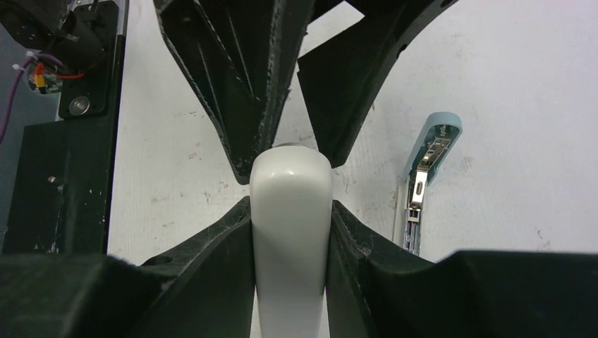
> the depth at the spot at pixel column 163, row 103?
42.5 centimetres or so.
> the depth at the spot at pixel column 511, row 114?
36.8 centimetres or so.
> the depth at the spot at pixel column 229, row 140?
13.2 centimetres or so.
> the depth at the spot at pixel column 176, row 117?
41.6 centimetres or so.
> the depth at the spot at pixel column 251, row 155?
12.7 centimetres or so.
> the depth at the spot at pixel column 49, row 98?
44.5 centimetres or so.
